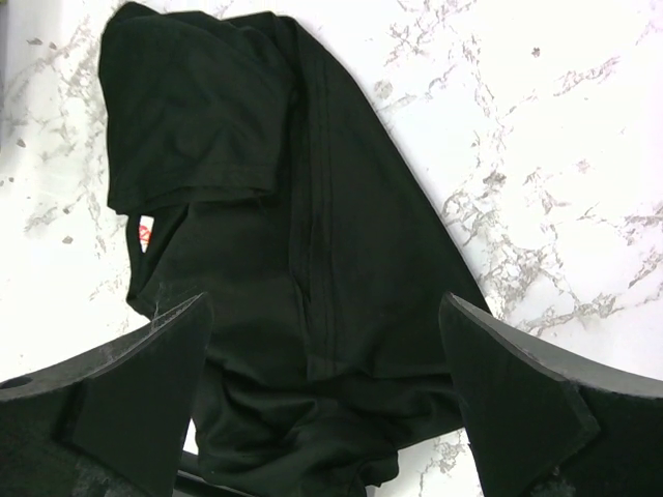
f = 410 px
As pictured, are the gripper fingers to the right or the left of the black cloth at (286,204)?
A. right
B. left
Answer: A
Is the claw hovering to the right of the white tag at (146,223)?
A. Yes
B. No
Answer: A
